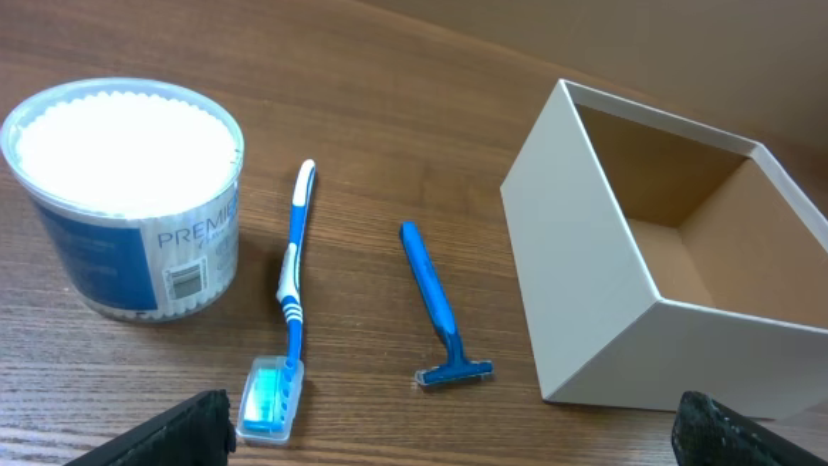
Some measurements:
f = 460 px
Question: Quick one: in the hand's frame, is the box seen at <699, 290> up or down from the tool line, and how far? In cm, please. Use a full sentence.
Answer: The gripper's vertical error to the box seen at <699, 290>, expressed in its own frame, is 12.7 centimeters down.

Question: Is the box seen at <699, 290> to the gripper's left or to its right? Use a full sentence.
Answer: To grasp the box seen at <699, 290>, the jaws have to slide right.

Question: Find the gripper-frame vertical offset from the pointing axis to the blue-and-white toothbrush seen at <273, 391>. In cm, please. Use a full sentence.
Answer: In the gripper's own frame, the vertical correction needed to align with the blue-and-white toothbrush seen at <273, 391> is 7.7 centimeters down.

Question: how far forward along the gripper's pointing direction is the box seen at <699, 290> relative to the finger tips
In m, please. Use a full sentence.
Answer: Measured along the approach axis, the fingertips are short of the box seen at <699, 290> by 0.262 meters.

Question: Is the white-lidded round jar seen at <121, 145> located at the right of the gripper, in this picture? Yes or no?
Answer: No.

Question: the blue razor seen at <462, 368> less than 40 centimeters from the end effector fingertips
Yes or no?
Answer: Yes.

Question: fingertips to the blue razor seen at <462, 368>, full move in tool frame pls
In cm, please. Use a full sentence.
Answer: The hand-frame displacement from the fingertips to the blue razor seen at <462, 368> is 0.4 centimeters right, 9.6 centimeters down and 12.7 centimeters forward.

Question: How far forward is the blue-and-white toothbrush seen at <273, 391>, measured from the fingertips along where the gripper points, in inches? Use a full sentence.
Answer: In the pointing direction, the distance still to close between the jaws and the blue-and-white toothbrush seen at <273, 391> is 3.5 inches.

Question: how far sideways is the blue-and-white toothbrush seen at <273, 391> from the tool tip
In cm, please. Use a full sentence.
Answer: Laterally, the blue-and-white toothbrush seen at <273, 391> lies away from the gripper tips by 8.2 centimeters left.

